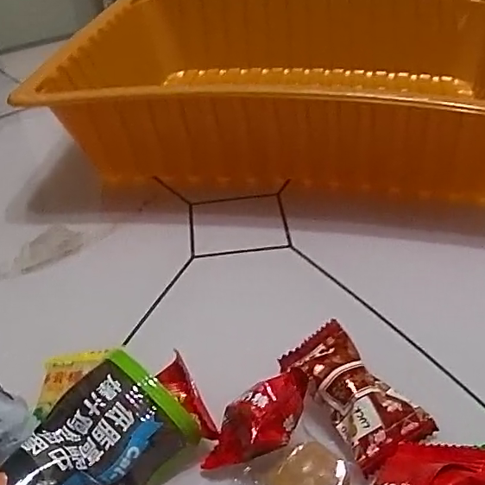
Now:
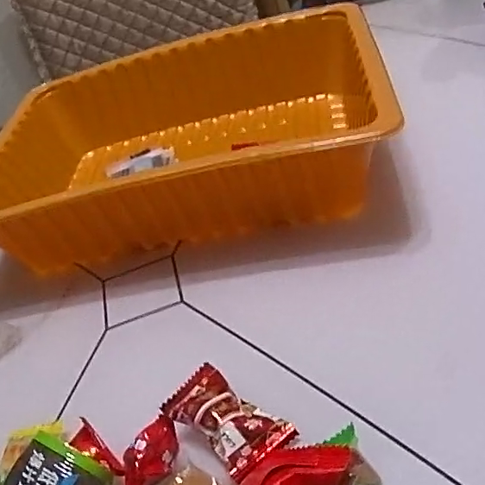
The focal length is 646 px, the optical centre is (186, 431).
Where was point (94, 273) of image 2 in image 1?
[179, 193]
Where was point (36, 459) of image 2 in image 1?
[109, 388]
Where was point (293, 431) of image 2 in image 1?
[432, 425]
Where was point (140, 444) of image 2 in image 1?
[259, 400]
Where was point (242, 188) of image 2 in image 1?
[388, 137]
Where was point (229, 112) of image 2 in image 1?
[345, 68]
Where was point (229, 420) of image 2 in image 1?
[365, 395]
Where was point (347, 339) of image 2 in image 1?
out of view
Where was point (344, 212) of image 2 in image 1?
[481, 197]
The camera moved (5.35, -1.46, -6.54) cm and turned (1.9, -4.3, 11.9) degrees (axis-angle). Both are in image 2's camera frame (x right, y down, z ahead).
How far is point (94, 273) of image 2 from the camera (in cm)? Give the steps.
Match in image 1: (179, 193)
Lens distortion: too large to triangulate
Depth by eye ≈ 39.5 cm
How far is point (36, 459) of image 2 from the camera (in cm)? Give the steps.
Match in image 1: (109, 388)
Lens distortion: small
With the camera's turn undone = (109, 388) rotated by (-1.9, 4.3, -11.9) degrees = (153, 421)
Shift in x = 153 - 36 = 117 px
Pixels from centre = 153 - 186 = -33 px
Depth = (focal length · move right - pixels from centre · move ahead) / shift = (646 · 5.35 - (-33) · (-6.54)) / 117 = (3456.1 - 215.82) / 117 = 3240.28 / 117 = 27.7 cm
